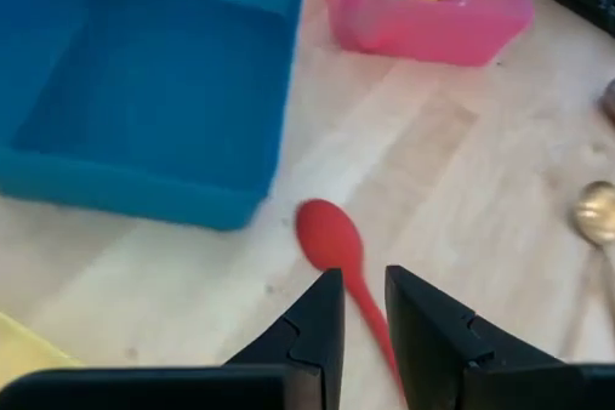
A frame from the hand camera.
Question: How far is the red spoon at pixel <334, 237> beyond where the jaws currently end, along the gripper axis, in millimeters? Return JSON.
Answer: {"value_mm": 152}

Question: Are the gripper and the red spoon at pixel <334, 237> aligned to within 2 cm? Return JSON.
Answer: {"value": false}

